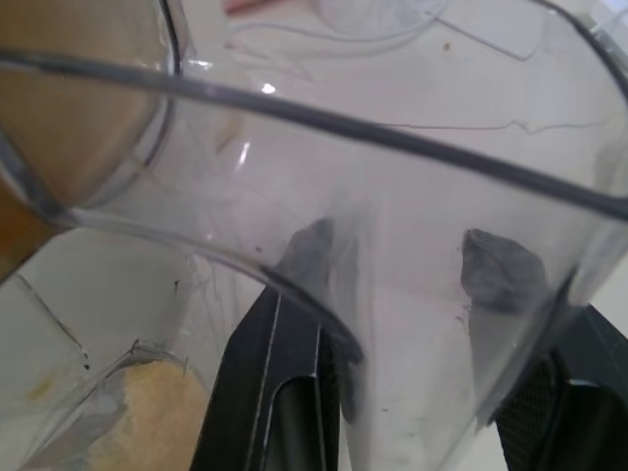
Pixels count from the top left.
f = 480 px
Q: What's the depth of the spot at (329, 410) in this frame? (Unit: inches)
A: Roughly 2.6 in
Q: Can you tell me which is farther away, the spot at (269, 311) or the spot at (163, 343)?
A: The spot at (163, 343)
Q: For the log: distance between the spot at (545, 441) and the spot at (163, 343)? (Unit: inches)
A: Roughly 5.0 in
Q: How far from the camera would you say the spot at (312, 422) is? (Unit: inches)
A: Roughly 2.6 in
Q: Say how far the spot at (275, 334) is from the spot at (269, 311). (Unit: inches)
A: Roughly 0.2 in
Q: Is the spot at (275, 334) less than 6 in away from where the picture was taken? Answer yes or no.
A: Yes
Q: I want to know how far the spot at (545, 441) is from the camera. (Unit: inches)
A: Roughly 2.6 in
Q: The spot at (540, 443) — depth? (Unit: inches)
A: Roughly 2.6 in
